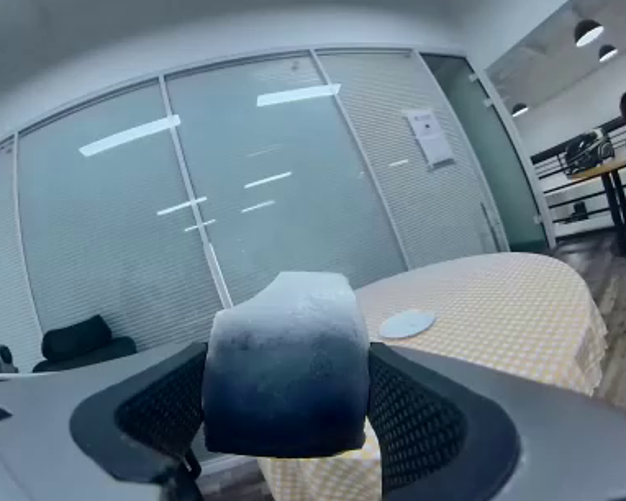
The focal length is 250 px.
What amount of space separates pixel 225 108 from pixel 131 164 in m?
0.638

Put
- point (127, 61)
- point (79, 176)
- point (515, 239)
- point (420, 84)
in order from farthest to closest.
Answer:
point (515, 239)
point (420, 84)
point (127, 61)
point (79, 176)

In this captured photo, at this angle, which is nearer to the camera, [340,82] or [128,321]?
[128,321]

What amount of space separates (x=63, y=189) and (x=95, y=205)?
25.6 centimetres

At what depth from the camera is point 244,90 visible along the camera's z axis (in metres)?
1.323

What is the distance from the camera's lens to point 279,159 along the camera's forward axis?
135.2 cm

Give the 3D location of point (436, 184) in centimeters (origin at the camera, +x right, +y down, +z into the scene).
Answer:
(90.3, -46.2, 167.8)

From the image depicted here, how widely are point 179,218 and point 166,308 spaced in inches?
18.37

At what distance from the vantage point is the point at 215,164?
1239 millimetres

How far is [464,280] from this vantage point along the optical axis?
0.752m

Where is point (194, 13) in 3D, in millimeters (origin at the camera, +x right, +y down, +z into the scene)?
(-851, -1760, 1232)

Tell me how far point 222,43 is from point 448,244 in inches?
83.12

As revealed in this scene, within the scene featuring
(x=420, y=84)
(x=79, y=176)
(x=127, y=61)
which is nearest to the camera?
(x=79, y=176)

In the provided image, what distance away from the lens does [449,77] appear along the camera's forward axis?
83.60 inches

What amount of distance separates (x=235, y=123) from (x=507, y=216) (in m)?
2.517

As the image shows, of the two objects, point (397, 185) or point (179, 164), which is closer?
point (179, 164)

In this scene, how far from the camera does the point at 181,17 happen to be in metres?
1.200

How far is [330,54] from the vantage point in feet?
5.078

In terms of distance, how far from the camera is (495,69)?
2.059 m

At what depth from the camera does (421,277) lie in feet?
3.244

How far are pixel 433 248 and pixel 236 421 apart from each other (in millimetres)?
1738

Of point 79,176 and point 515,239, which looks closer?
point 79,176

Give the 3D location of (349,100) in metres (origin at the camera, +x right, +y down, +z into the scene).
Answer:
(0.276, -1.033, 1.540)
